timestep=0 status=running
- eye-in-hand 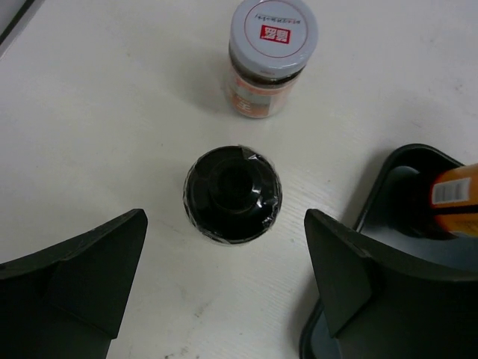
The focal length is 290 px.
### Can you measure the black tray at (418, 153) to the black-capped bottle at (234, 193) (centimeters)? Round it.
22

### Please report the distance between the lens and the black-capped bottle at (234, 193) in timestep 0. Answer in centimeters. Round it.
15

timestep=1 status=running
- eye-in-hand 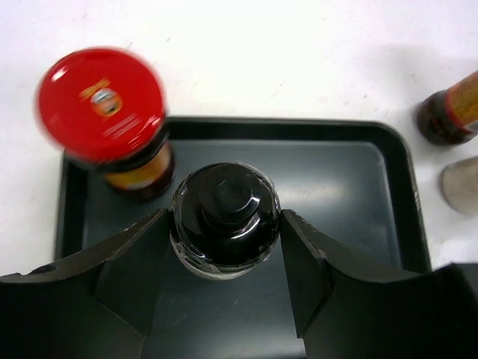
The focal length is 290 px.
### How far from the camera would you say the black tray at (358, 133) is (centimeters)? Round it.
31

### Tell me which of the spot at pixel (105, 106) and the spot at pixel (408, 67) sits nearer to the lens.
spot at pixel (105, 106)

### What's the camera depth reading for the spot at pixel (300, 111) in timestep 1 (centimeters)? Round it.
32

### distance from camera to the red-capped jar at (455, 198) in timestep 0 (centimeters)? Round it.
21

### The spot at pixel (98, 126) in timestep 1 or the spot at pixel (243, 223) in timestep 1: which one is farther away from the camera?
spot at pixel (98, 126) in timestep 1

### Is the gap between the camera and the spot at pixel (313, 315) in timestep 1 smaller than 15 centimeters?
yes

